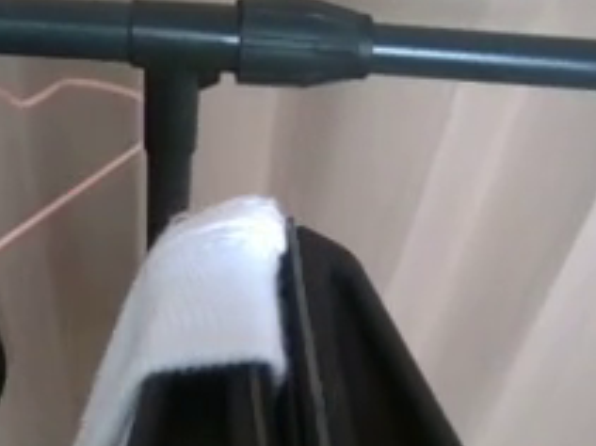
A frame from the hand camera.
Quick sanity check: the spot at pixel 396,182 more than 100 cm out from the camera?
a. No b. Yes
a. No
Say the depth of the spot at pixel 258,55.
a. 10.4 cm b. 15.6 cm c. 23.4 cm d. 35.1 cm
d. 35.1 cm
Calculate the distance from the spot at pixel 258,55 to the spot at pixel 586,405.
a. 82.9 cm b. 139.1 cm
a. 82.9 cm
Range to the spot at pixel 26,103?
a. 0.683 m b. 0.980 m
a. 0.683 m
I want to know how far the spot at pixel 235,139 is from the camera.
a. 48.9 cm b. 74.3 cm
b. 74.3 cm
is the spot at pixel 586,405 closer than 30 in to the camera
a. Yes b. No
b. No
